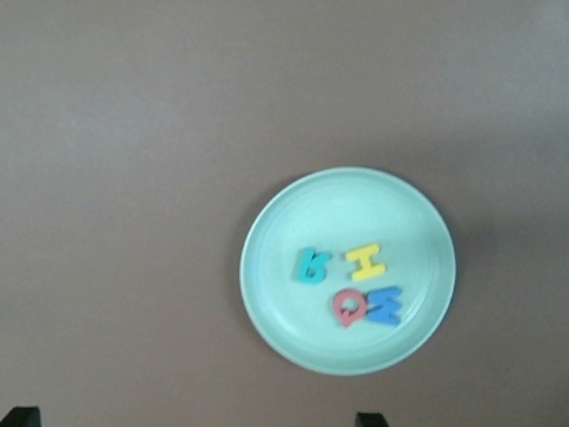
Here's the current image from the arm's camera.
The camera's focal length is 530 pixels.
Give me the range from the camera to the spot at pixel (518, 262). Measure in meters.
About 0.534 meters.

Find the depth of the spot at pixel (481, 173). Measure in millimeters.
522 millimeters from the camera.

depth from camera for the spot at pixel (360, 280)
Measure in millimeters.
Roughly 529 millimeters from the viewpoint.

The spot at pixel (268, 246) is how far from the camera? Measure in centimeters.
The spot at pixel (268, 246) sits about 52.2 centimeters away.

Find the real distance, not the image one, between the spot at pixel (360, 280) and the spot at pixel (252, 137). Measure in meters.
About 0.174 meters apart.

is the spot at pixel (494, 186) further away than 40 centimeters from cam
Yes.

